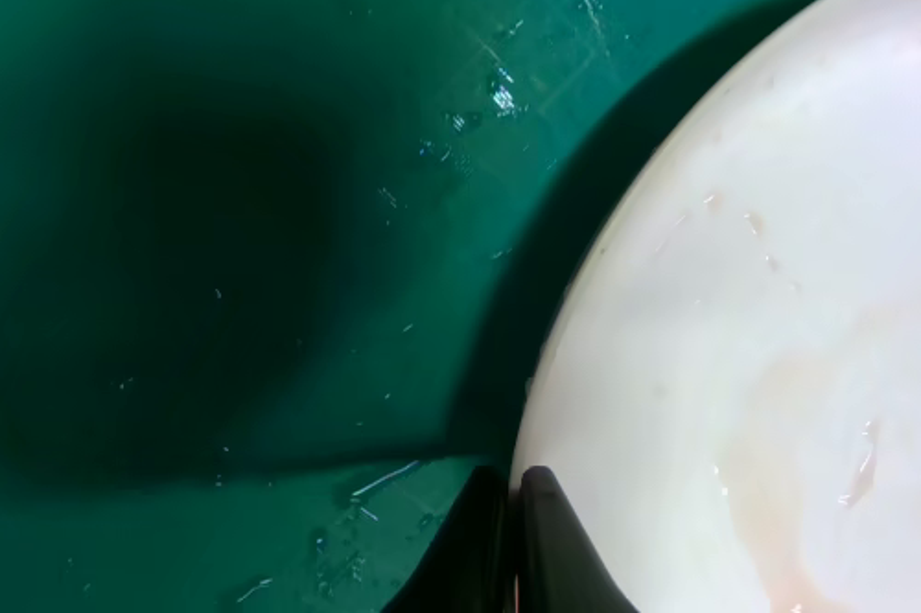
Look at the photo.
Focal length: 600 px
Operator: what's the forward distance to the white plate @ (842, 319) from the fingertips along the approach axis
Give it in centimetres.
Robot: approximately 3.0 centimetres
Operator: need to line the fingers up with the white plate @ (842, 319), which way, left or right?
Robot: right
